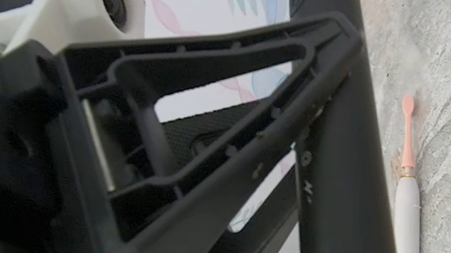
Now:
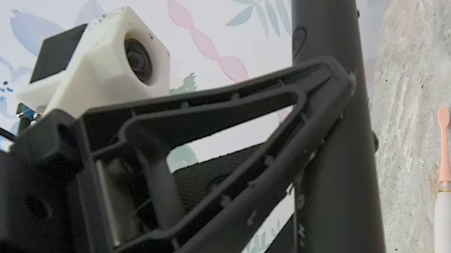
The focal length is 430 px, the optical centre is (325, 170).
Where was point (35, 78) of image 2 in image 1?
out of view
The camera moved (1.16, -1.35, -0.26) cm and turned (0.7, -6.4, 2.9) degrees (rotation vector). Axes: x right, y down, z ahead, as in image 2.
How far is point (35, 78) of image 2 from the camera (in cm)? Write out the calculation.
In image 1: out of view, so can't triangulate
Depth by eye ≈ 17.1 cm
